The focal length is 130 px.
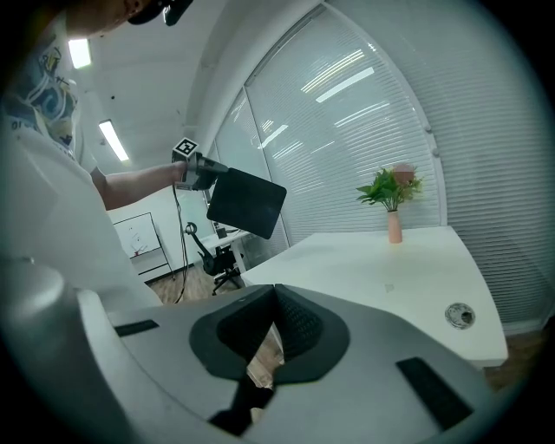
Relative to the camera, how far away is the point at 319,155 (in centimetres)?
77.1

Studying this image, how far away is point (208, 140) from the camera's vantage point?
233.4 centimetres

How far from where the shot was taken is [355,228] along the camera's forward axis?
711mm

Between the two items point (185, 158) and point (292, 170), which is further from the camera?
point (292, 170)

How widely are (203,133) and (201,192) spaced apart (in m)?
2.025

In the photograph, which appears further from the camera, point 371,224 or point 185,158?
point 371,224

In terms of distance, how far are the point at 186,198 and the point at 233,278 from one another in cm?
317.1

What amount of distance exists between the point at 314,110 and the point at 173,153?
83.3 centimetres

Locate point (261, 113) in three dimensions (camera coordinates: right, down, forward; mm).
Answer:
(-150, -1016, 1039)

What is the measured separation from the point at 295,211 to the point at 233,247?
38.88 inches

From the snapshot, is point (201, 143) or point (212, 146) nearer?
point (212, 146)

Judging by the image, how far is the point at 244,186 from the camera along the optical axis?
45.5 cm

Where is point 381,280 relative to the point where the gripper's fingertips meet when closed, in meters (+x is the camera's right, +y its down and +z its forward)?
(0.302, 0.118, 0.185)

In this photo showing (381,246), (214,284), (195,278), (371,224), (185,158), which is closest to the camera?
(185,158)

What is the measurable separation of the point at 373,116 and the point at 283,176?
2.492 feet

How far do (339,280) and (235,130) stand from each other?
1901mm

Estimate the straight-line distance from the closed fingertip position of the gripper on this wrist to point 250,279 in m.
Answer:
0.493

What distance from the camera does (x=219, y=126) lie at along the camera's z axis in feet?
5.916

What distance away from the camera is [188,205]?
3676 mm

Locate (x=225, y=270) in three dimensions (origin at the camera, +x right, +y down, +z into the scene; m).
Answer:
(-0.885, 0.868, 2.053)

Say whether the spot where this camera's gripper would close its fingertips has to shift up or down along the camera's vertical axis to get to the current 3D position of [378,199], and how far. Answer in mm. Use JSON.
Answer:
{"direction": "up", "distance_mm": 131}

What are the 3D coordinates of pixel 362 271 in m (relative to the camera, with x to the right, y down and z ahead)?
(0.276, 0.168, 0.363)

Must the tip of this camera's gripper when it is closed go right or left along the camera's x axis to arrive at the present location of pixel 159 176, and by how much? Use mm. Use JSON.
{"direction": "left", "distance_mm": 360}

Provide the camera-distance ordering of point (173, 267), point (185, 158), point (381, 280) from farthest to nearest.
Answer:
1. point (173, 267)
2. point (185, 158)
3. point (381, 280)

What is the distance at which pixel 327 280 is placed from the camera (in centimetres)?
38.9

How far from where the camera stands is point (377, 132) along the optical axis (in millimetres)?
483

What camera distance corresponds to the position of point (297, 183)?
38.41 inches
